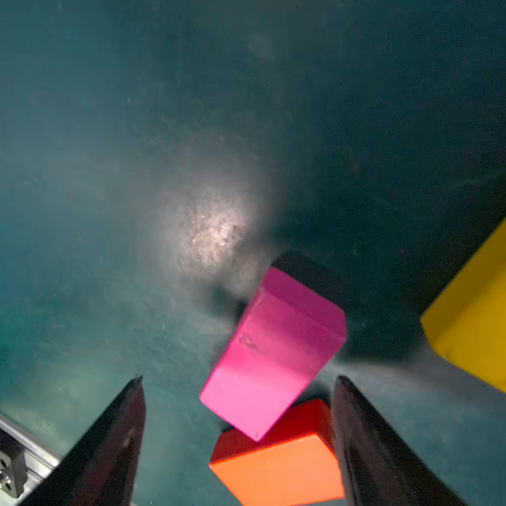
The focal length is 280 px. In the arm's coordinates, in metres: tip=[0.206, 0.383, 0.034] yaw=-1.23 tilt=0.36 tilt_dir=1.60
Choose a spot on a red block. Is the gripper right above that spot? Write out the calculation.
Red block: pixel (278, 456)
Spot straight below the gripper: (240, 385)
Offset right in the image ≈ 0.016 m
Offset up in the image ≈ -0.031 m
Image right, in the arm's axes = (cos(yaw), sin(yaw)) = (cos(-1.23), sin(-1.23)) = (0.334, -0.942)
Image up, in the arm's axes = (-sin(yaw), cos(yaw)) = (0.942, 0.334)
Move = offset right · image right + offset up · image up = 0.016 · (0.334, -0.942) + (-0.031) · (0.942, 0.334) = (-0.024, -0.025) m
New position = tip + move = (0.206, 0.383) + (-0.024, -0.025) = (0.182, 0.358) m
Length of the move = √((-0.024)² + (-0.025)²) = 0.035 m
Lined up (within 0.02 m)? 0.035 ≥ 0.02, so no
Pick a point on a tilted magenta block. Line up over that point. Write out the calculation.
Tilted magenta block: pixel (273, 350)
Spot straight below the gripper: (240, 385)
Offset right in the image ≈ 0.011 m
Offset up in the image ≈ 0.017 m
Image right, in the arm's axes = (cos(yaw), sin(yaw)) = (cos(-1.23), sin(-1.23)) = (0.334, -0.942)
Image up, in the arm's axes = (-sin(yaw), cos(yaw)) = (0.942, 0.334)
Move = offset right · image right + offset up · image up = 0.011 · (0.334, -0.942) + 0.017 · (0.942, 0.334) = (0.020, -0.005) m
New position = tip + move = (0.206, 0.383) + (0.020, -0.005) = (0.226, 0.378) m
Length of the move = √(0.020² + (-0.005)²) = 0.021 m
Lined up before moving (within 0.02 m)? 0.021 ≥ 0.02, so no
